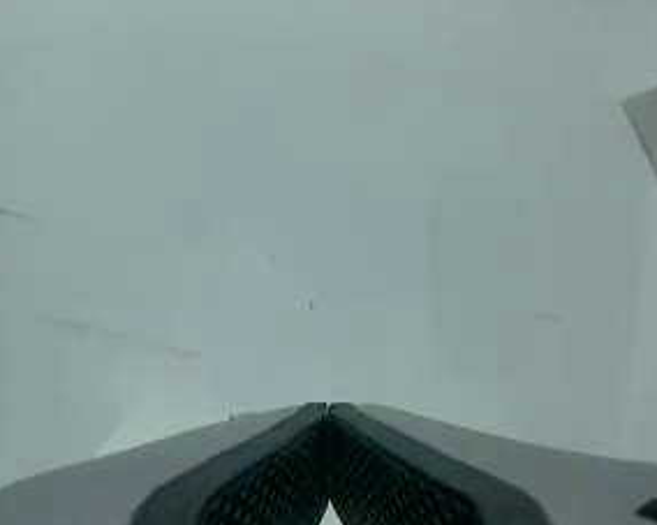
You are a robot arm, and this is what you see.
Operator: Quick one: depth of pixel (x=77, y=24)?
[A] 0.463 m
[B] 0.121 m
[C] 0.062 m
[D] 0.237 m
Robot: [A]
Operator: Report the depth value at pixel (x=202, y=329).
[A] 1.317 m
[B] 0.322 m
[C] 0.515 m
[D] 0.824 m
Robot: [C]
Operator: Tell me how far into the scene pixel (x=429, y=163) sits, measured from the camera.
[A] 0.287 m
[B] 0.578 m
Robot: [B]
